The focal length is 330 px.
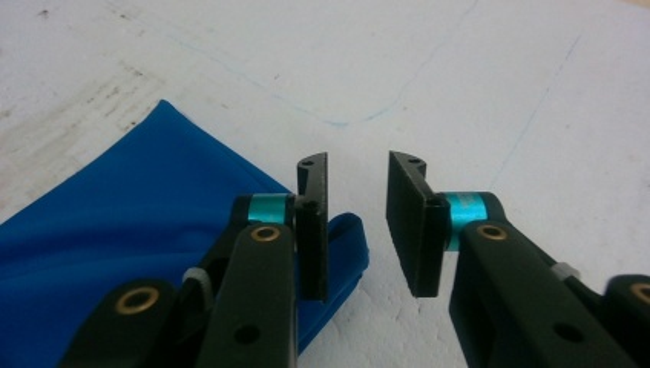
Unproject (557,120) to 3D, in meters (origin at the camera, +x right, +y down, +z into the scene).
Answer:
(0.132, -0.036, 0.187)

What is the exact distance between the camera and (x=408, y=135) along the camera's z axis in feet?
0.625

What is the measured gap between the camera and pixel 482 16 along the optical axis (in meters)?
0.234

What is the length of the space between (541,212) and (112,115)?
0.259m

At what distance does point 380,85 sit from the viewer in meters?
0.211

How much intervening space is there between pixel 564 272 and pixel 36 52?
0.352 metres

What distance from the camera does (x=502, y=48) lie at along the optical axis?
21.8 cm

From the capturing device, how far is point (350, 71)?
21.9cm

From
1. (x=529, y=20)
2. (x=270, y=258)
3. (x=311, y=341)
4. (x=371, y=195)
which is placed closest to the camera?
(x=270, y=258)

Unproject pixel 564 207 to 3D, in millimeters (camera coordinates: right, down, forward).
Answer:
(118, 12, 163)

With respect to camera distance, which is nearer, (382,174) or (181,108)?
(382,174)

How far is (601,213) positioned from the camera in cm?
16.0

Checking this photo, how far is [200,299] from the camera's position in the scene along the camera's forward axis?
6.6 cm

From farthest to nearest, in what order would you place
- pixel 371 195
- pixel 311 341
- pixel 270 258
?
pixel 371 195
pixel 311 341
pixel 270 258

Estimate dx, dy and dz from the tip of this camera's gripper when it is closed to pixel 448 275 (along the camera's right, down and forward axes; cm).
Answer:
(4.7, 3.5, 3.7)

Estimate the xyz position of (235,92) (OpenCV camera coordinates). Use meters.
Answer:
(-0.058, -0.059, 0.218)

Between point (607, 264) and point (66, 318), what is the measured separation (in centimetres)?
24.3

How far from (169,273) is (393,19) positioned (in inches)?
8.62

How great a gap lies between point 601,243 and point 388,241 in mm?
98

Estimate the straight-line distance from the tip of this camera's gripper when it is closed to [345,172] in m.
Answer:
0.071

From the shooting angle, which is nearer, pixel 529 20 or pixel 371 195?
pixel 371 195

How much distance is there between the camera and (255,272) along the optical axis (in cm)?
6.2

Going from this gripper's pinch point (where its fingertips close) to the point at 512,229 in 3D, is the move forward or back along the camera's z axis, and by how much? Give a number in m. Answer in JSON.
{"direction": "back", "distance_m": 0.037}

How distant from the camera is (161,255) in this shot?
0.162 meters

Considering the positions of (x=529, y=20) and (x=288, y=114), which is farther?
(x=529, y=20)

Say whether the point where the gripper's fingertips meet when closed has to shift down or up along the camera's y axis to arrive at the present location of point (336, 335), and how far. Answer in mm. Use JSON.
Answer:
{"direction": "down", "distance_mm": 59}

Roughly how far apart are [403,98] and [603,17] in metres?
0.153
